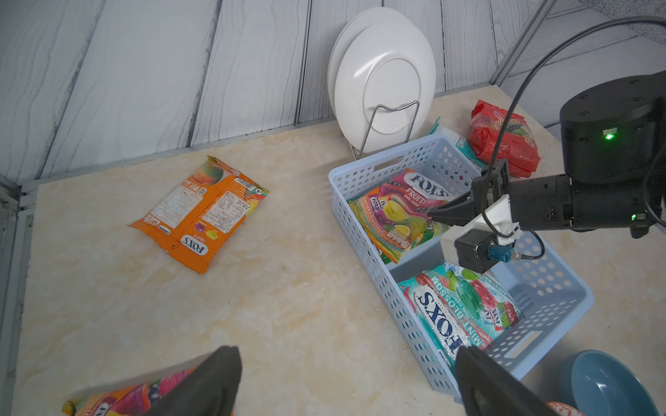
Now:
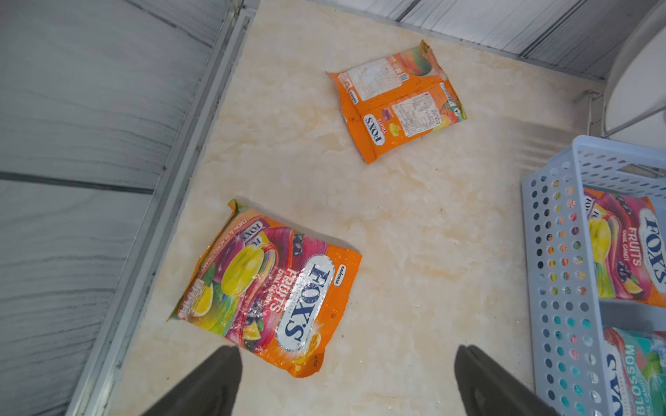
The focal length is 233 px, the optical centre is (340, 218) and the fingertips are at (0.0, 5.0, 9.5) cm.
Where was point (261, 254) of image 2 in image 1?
out of view
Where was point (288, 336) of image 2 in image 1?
out of view
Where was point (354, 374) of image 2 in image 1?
out of view
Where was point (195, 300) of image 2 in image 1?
out of view
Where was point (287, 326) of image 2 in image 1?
out of view
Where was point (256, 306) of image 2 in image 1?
out of view
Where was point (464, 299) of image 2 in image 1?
[332, 322]
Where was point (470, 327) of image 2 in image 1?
[346, 341]
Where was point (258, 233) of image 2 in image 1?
[106, 413]
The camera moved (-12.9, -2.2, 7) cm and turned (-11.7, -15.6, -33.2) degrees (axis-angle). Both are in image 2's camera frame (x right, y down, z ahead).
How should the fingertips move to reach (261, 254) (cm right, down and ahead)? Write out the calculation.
Same point in image 1: out of view, so can't triangulate
Estimated depth ≈ 24.3 cm
Right of the camera ≈ -8.3 cm
Down from the camera ≈ 3.5 cm
From the fingertips = (right, down, depth) − fingertips = (-8.3, 3.5, 24.3) − (0.0, 5.0, 9.5) = (-8.3, -1.5, 14.8) cm
Would the fingertips close on that exact spot? no
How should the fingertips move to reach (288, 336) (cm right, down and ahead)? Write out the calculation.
Same point in image 1: out of view, so can't triangulate
Estimated depth ≈ 23.9 cm
Right of the camera ≈ -5.4 cm
Down from the camera ≈ 11.3 cm
From the fingertips = (right, down, depth) − fingertips = (-5.4, 11.3, 23.9) − (0.0, 5.0, 9.5) = (-5.4, 6.3, 14.4) cm
Would the fingertips close on that exact spot? no
